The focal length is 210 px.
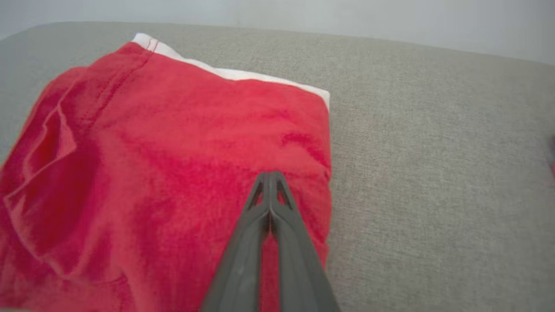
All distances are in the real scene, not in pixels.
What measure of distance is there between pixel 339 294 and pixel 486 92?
8.87 inches

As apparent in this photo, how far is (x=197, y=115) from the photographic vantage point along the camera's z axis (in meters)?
0.141

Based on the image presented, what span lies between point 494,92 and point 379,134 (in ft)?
0.430

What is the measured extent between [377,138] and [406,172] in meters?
0.034

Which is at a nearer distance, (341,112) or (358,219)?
(358,219)

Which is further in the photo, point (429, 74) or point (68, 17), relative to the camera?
point (68, 17)

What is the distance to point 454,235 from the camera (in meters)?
0.128

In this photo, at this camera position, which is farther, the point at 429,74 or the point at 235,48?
the point at 235,48

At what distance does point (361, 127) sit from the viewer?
172mm

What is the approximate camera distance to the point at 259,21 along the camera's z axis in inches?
17.01

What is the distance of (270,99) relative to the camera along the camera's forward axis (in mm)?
148

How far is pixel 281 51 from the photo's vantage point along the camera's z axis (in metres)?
0.243

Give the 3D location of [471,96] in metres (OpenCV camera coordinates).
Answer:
(0.175, -0.069, 0.186)

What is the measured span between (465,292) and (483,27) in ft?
1.518

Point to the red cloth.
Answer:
[173, 165]

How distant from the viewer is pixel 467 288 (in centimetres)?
11.4

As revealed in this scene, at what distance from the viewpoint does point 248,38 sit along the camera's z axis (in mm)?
270

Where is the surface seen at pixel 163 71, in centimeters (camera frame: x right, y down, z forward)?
(-8.4, -7.3, 15.2)
